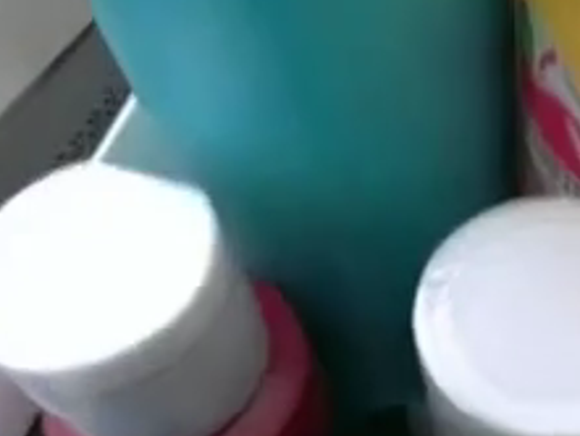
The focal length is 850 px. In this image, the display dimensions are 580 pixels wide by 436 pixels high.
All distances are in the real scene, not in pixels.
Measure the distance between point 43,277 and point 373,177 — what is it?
35mm

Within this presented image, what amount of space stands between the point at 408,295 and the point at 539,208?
0.104 ft

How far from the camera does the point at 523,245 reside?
80mm

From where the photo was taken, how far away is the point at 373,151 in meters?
0.09

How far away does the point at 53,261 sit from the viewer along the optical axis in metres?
0.09

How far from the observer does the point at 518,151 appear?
10.2cm

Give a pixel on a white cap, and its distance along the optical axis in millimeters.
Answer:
(555,353), 72 millimeters

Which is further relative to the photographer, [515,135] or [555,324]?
[515,135]

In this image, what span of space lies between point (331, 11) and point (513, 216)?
26mm

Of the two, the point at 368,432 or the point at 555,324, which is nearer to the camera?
the point at 555,324

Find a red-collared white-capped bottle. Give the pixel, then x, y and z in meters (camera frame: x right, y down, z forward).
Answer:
[116,311], at (-0.016, 0.009, 0.084)

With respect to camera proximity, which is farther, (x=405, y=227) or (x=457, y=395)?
(x=405, y=227)

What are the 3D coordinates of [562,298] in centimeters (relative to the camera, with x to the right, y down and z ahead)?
(2.5, 0.7, 7.5)

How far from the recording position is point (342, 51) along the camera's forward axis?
8.1cm

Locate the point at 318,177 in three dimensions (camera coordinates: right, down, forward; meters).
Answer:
(0.003, -0.004, 0.094)

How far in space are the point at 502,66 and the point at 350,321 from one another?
0.131ft

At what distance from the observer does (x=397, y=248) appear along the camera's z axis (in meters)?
0.10

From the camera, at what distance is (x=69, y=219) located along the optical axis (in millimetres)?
92

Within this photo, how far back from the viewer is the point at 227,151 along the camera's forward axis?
0.10 m
